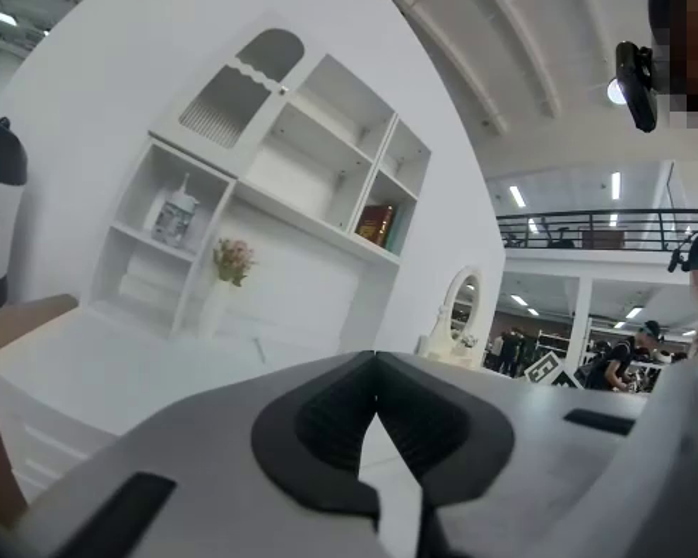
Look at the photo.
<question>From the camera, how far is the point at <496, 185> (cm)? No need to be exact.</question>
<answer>The depth is 465 centimeters.</answer>
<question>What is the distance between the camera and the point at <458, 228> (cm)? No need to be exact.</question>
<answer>Looks like 152 centimeters.</answer>
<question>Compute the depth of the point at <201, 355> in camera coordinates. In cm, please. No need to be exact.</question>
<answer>I'd estimate 56 centimeters.</answer>
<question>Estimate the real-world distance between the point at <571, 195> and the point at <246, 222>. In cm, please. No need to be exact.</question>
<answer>roughly 717 centimeters</answer>
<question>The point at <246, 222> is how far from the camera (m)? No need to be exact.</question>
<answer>Somewhere near 0.78 meters.</answer>
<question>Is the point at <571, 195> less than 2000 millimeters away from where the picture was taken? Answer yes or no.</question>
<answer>No</answer>
